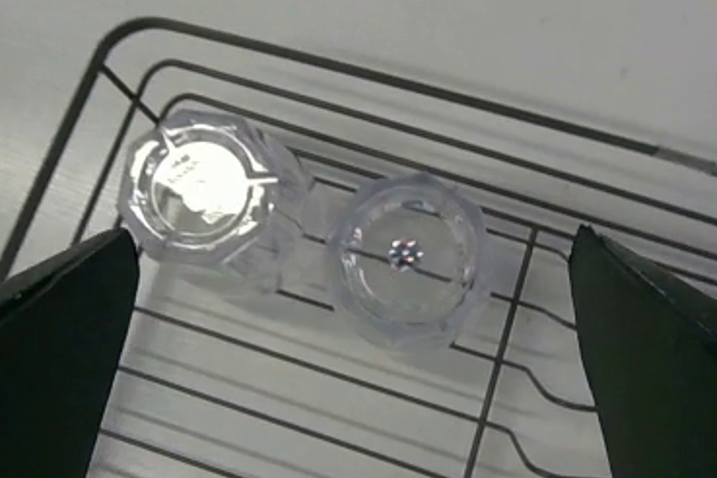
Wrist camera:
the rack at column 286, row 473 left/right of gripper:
Left.
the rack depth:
38 centimetres.
